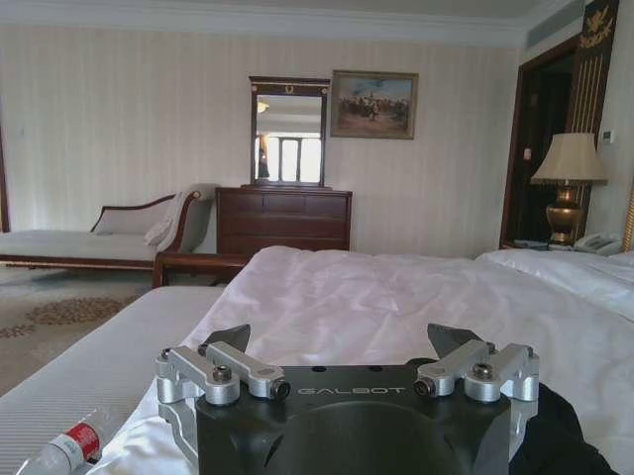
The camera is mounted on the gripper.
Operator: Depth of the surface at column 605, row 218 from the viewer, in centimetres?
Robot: Approximately 250.3 cm
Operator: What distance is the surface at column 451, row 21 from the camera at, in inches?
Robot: Approximately 140.4 in
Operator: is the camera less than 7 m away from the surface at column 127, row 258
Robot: Yes
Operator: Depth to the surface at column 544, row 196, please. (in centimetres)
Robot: Approximately 358.8 cm
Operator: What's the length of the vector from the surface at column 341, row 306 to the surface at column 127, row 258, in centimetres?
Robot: Approximately 256.1 cm
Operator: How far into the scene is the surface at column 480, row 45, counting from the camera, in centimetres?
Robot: Approximately 362.6 cm
